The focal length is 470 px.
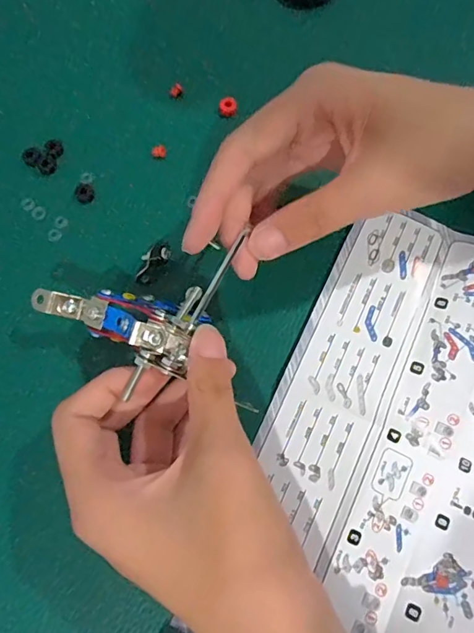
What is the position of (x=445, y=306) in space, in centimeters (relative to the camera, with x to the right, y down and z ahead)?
(10.6, -0.5, 23.9)

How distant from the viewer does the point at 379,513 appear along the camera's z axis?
0.688 ft

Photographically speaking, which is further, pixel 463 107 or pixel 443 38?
pixel 443 38

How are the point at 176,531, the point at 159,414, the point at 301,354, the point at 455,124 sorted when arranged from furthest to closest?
the point at 301,354 > the point at 159,414 > the point at 455,124 > the point at 176,531

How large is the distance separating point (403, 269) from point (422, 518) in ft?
0.392

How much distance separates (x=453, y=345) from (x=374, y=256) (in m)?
0.059

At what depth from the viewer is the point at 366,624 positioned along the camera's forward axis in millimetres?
200

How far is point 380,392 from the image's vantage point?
22.6 cm

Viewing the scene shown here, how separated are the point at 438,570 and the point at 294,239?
157mm

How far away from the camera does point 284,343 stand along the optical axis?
0.790 feet

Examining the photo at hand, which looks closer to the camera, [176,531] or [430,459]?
[176,531]

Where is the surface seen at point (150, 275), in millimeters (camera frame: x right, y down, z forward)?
(-45, -21, 246)

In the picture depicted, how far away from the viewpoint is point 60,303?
0.706 feet

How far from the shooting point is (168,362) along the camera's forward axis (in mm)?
192

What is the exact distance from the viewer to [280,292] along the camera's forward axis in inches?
9.70

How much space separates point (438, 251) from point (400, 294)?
0.034 metres

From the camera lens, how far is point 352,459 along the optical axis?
216 millimetres

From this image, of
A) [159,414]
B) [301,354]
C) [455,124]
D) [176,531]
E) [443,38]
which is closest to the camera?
[176,531]

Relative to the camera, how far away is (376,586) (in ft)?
0.666

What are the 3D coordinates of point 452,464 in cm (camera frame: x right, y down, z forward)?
(9.9, 6.8, 21.6)

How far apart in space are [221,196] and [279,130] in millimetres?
34

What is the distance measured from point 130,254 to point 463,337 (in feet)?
0.577
